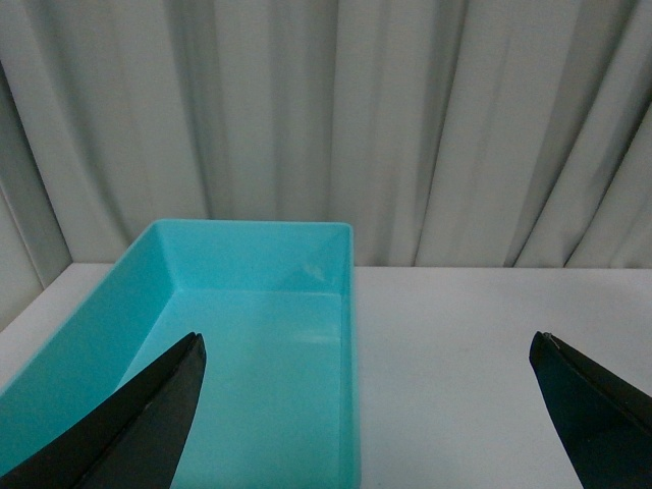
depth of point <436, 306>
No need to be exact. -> The range from the camera to point <436, 306> is 51 centimetres.
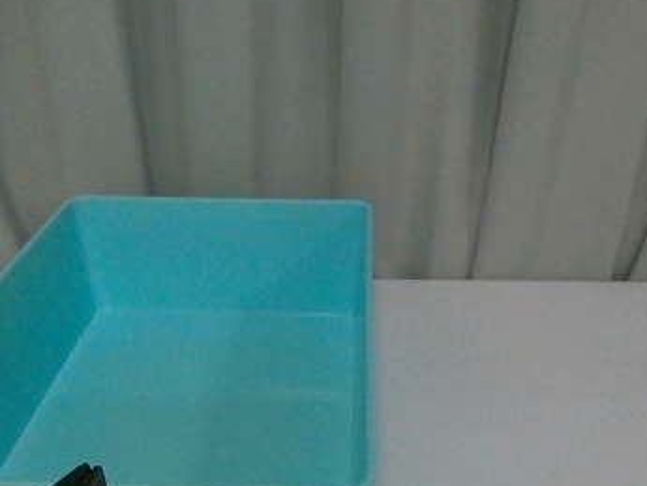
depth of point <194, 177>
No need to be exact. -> The range from the camera to point <194, 177> is 62 centimetres.
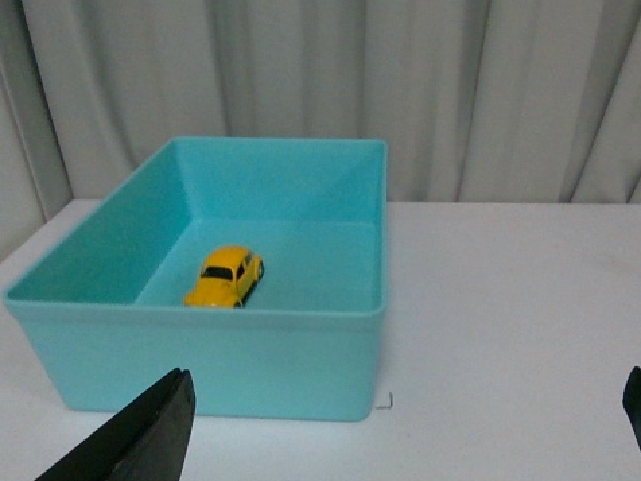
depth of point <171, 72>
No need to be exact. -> The range from the camera to point <171, 72> is 61 centimetres.
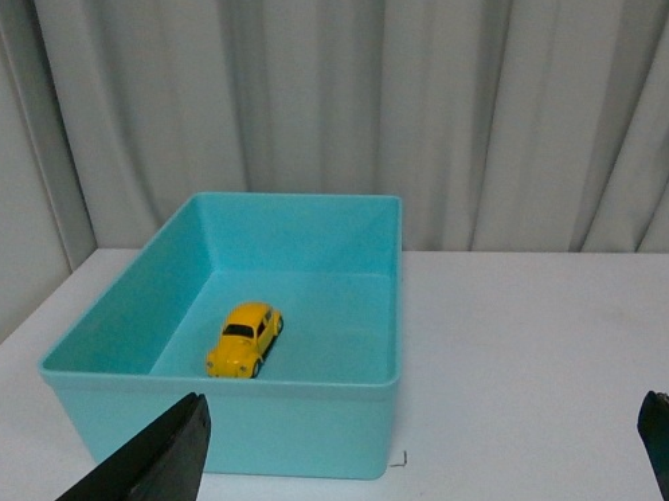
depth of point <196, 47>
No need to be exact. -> The range from the camera to point <196, 47> is 57 centimetres.
